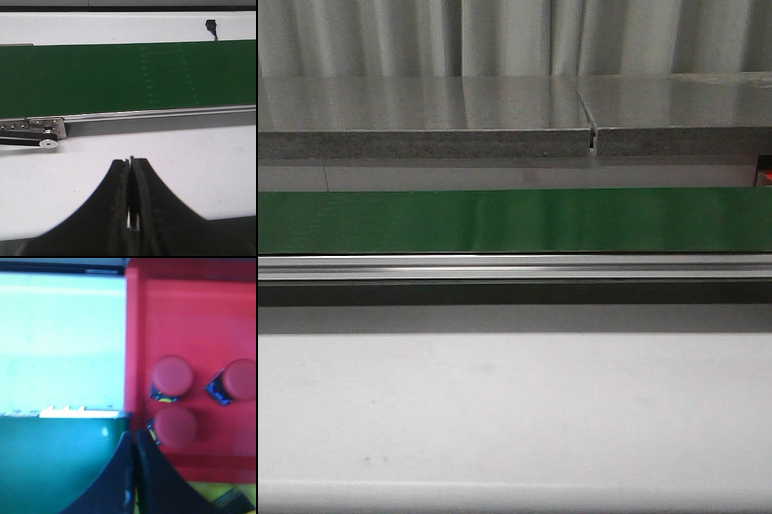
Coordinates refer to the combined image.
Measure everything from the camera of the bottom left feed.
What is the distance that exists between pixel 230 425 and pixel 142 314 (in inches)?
6.39

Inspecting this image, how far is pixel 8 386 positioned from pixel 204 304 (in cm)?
25.3

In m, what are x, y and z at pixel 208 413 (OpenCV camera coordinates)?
(0.092, 0.032, 0.302)

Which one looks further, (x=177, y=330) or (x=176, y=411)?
(x=177, y=330)

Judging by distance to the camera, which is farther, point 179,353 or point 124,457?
point 179,353

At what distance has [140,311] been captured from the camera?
298 mm

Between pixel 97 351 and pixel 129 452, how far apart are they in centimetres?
23.5

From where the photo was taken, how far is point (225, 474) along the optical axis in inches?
10.46

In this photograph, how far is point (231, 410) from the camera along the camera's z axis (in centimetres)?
30.2

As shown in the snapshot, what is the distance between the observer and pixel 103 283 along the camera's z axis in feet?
1.071

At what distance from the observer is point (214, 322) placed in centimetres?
31.6

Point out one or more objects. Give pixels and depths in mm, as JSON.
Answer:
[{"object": "green belt", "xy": [35, 466], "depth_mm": 228}, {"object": "red tray", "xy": [221, 322], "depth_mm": 316}]

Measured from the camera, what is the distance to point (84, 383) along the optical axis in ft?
1.018

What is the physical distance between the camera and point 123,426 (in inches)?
9.22

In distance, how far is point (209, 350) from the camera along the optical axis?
312 millimetres

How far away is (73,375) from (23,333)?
0.080m

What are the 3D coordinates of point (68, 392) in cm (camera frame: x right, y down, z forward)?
(-6.9, 0.7, 30.9)

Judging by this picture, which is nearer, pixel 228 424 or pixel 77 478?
pixel 77 478
